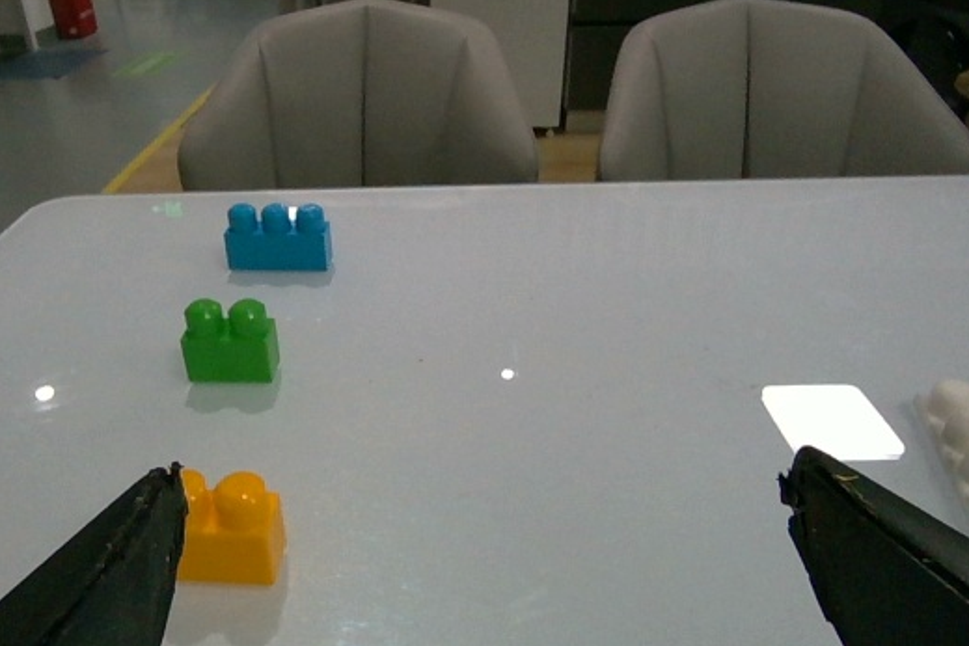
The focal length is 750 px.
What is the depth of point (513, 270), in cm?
69.9
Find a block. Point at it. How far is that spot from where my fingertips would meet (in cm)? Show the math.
Where the fingertips would meet: at (463, 456), depth ≈ 10.2 cm
Block: at (272, 242), depth ≈ 69.2 cm
Forward = object depth - fingertip depth = 69.2 - 10.2 = 59.0 cm
Right of the fingertips ≈ -12.5 cm
Down from the fingertips ≈ -7.4 cm
Total distance = √(forward² + right² + down²) = √(59.0² + (-12.5)² + (-7.4)²) = 60.8 cm
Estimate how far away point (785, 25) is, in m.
0.996
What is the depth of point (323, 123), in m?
1.035
